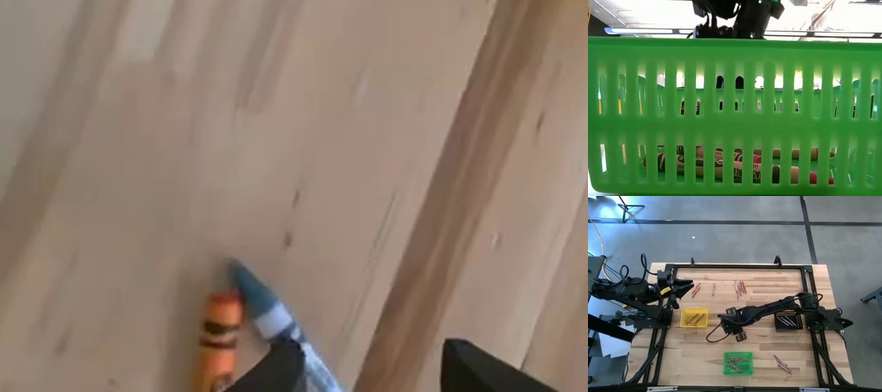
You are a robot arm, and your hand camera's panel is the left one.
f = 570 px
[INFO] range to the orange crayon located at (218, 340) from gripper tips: 46 mm.
